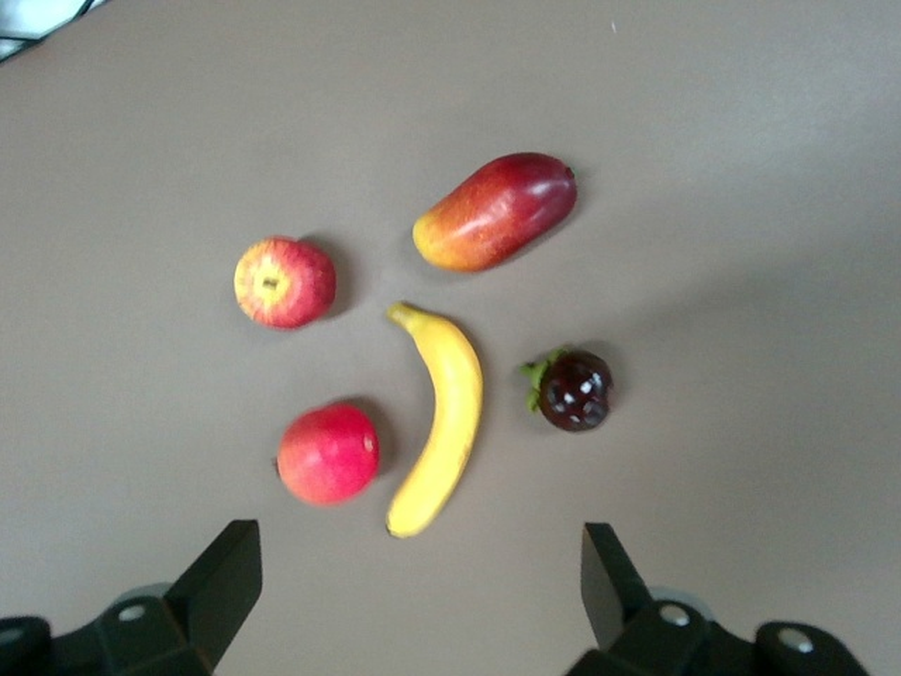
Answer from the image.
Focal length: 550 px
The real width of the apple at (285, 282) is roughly 2.8 in.
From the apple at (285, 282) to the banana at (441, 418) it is 6.0 in.
